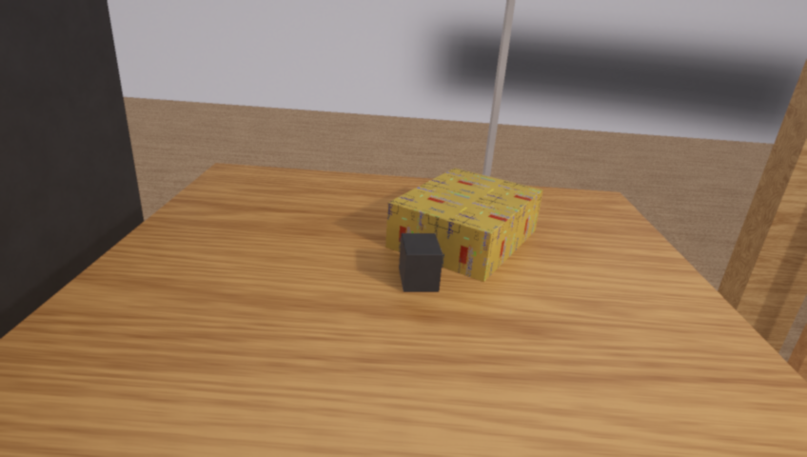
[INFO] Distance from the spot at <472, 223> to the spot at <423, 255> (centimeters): 7.8 centimeters
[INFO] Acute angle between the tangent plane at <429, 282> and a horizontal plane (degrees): 90°
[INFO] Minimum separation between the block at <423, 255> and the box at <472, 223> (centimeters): 1.0 centimeters
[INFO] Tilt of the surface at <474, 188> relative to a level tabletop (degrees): 0°
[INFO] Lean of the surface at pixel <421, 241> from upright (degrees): 90°
